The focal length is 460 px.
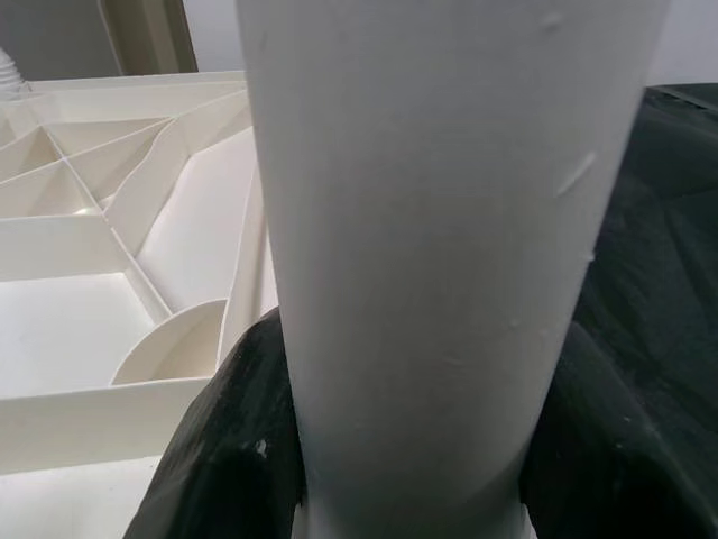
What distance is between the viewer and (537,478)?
61 mm

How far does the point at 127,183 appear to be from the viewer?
9.22 inches

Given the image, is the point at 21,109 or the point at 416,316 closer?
the point at 416,316

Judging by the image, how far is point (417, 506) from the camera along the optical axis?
6.1 cm

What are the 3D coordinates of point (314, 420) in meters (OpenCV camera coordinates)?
(-0.006, 0.021, 0.060)

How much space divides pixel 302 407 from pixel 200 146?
0.28 m

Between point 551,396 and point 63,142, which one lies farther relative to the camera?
point 63,142

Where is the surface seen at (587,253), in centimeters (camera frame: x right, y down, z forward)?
(2.7, -0.1, 5.3)

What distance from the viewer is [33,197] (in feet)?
0.77

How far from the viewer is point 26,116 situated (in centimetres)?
32.6

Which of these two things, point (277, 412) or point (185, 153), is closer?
point (277, 412)

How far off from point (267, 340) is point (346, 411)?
0.057 feet

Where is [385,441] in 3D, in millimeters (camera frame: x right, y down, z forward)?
(3, 22, 56)

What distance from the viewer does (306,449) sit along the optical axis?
0.06 meters

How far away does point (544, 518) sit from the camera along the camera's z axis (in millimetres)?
62

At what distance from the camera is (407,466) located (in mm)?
57

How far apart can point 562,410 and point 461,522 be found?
0.072ft

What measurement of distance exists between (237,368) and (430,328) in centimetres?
2.9

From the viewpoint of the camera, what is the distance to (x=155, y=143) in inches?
10.96
